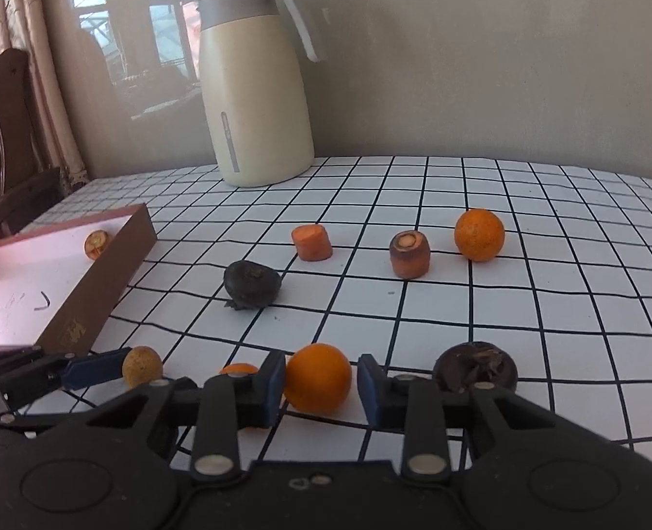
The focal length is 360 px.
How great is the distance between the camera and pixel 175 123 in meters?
0.591

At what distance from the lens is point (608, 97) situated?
1.129ft

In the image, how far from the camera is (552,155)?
0.424m

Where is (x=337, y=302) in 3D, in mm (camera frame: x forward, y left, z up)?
(248, -8, -26)

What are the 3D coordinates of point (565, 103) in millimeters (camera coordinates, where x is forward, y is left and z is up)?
(378, -324, 221)

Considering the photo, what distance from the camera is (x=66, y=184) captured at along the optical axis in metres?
0.697

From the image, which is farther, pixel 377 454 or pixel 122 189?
pixel 122 189

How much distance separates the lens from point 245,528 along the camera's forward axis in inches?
1.62

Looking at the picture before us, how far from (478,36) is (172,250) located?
454mm

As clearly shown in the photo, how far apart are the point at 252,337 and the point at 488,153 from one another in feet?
1.354

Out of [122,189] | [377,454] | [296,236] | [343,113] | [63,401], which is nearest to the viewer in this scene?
[377,454]

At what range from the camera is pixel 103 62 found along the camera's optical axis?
553 millimetres

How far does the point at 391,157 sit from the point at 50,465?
0.491 meters

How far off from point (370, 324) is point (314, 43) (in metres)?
0.316

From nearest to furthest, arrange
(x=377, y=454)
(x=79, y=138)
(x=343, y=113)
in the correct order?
(x=377, y=454) < (x=343, y=113) < (x=79, y=138)

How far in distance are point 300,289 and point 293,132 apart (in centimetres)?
24.5

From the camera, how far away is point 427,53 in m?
0.411

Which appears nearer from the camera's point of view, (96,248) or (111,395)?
(111,395)

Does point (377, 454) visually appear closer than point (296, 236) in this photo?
Yes

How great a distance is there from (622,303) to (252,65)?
43.0cm

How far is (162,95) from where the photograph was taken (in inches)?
22.27

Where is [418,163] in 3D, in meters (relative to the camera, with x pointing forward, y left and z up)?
(0.450, -0.120, 0.133)

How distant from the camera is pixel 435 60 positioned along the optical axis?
413mm
